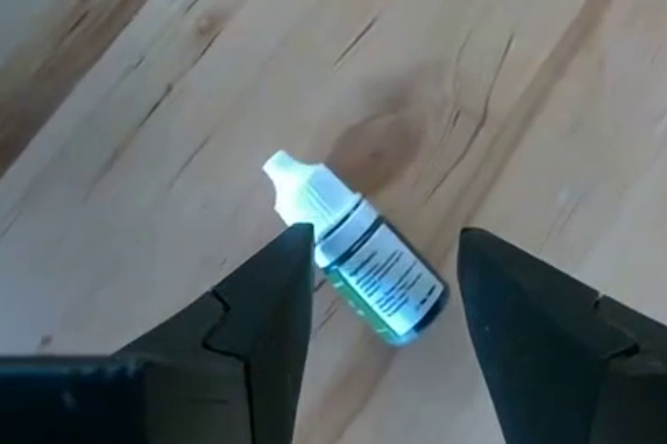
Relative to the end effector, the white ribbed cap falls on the left.
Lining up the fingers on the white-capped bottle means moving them 0.1 in to the left and 0.2 in down.
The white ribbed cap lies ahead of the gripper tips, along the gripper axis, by 0.4 in.
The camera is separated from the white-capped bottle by 4.4 in.
